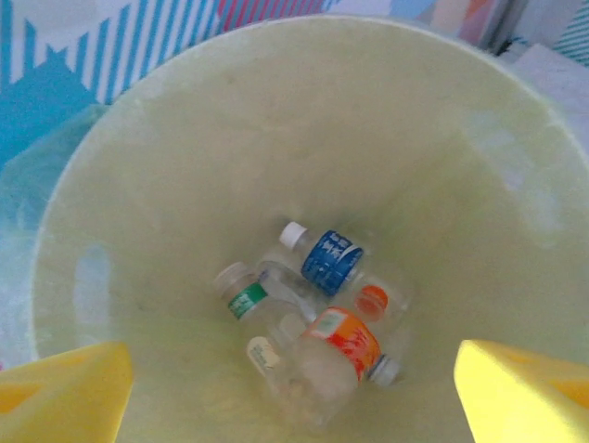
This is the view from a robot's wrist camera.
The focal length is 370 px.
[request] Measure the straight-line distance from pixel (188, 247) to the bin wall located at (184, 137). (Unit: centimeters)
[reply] 10.0
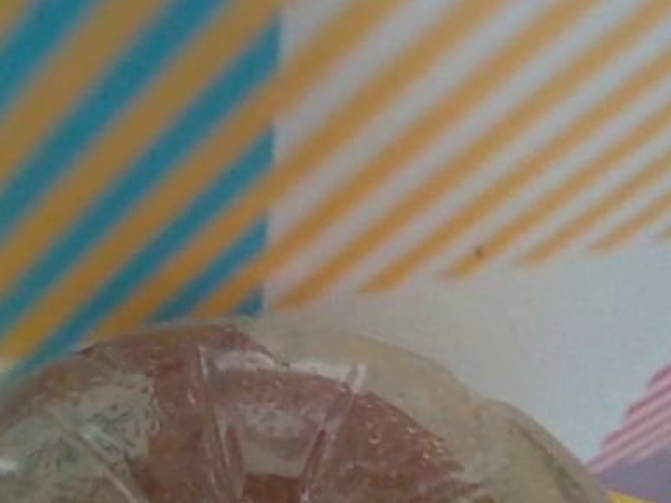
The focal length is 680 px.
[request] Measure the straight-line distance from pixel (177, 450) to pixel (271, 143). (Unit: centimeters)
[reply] 3.4
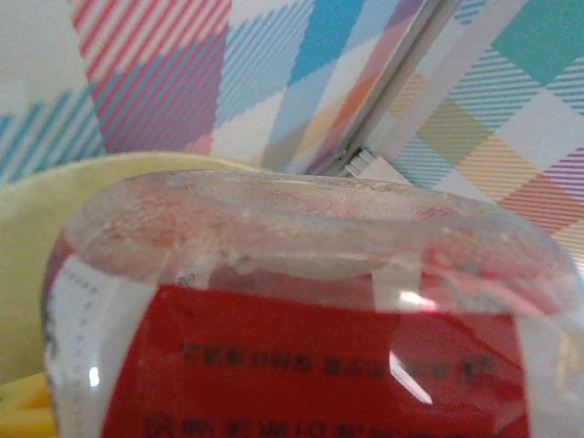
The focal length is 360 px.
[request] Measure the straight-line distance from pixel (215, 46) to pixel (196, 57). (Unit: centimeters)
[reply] 1.5
